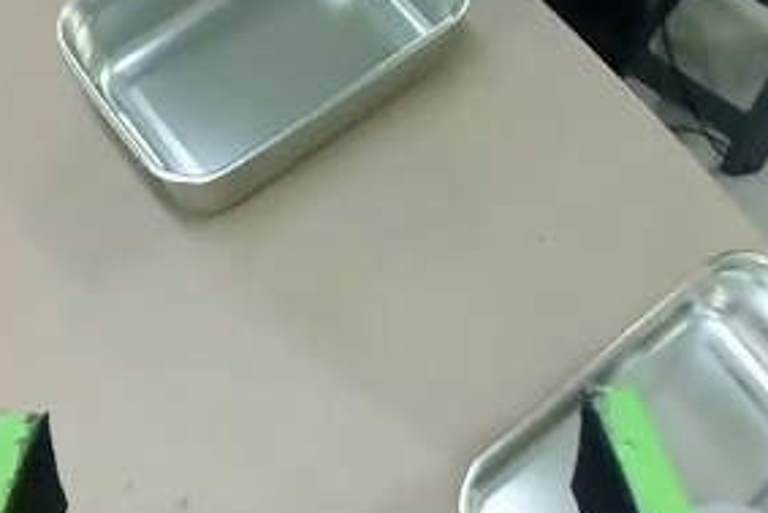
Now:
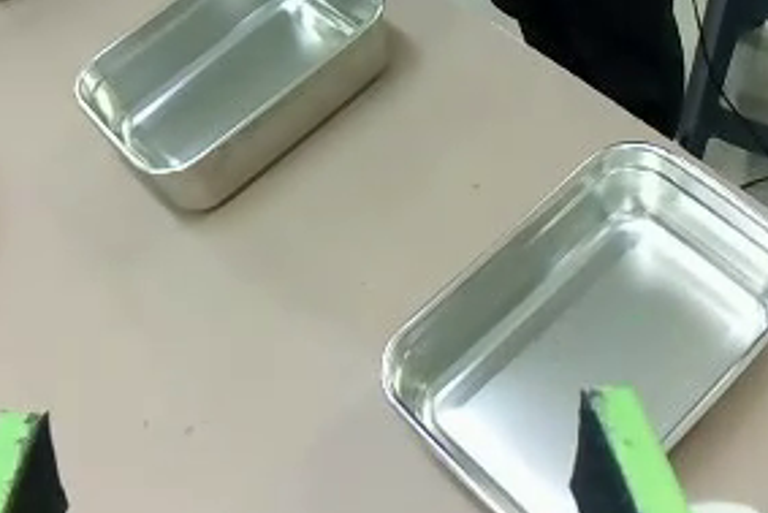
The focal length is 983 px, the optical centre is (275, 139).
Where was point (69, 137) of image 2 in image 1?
[26, 69]
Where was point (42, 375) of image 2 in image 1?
out of view
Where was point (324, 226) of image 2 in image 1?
[358, 259]
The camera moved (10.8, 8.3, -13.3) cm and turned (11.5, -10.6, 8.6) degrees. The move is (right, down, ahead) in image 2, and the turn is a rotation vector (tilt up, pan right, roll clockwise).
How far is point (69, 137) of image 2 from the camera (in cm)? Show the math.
Match in image 1: (26, 69)
Lens distortion: small
Without the rotation = (26, 69) rotated by (-11.5, 10.6, -8.6) degrees = (219, 290)
Parallax in y = 290 - 137 = 153 px
Pixels from centre = 290 - 139 = 151 px
Depth = (focal length × move down - pixels from centre × move ahead) / parallax = (983 × 8.3 - 151 × (-13.3)) / 153 = (8158.9 - (-2008.3)) / 153 = 10167.2 / 153 = 66.5 cm
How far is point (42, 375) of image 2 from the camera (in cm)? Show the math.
Match in image 1: out of view, so can't triangulate
Depth ≈ 54.9 cm
